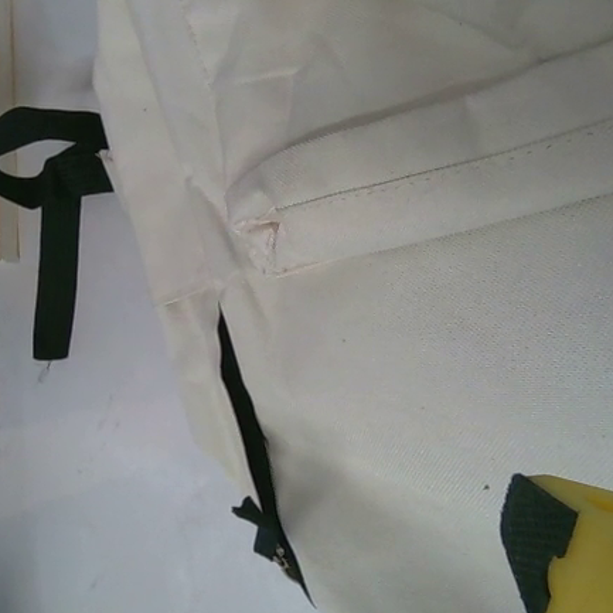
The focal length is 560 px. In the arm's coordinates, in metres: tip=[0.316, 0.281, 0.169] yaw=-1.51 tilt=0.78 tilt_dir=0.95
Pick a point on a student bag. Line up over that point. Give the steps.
Student bag: at (463, 244)
Spot straight below the gripper: (446, 403)
Error right in the image ~ 0.005 m
Error up in the image ~ 0.052 m
Image right, in the arm's axes = (cos(yaw), sin(yaw)) = (cos(-1.51), sin(-1.51)) = (0.061, -0.998)
Image up, in the arm's axes = (-sin(yaw), cos(yaw)) = (0.998, 0.061)
Move = error right * image right + error up * image up = 0.005 * (0.061, -0.998) + 0.052 * (0.998, 0.061) = (0.052, -0.002) m
Target = tip + move = (0.316, 0.281) + (0.052, -0.002) = (0.368, 0.279) m
Distance to move = sqrt(0.052**2 + (-0.002)**2) = 0.052 m
Lined up already (within 0.02 m)? 0.052 >= 0.02, so no
